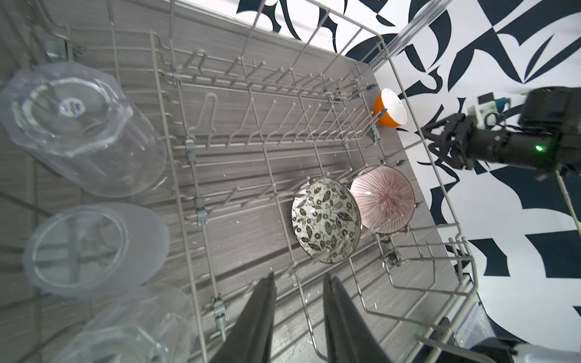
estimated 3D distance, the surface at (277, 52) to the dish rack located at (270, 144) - 246 mm
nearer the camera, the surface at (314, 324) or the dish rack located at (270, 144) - The surface at (314, 324)
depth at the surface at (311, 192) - 343 mm
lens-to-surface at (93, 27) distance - 284 mm
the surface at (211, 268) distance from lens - 261 mm
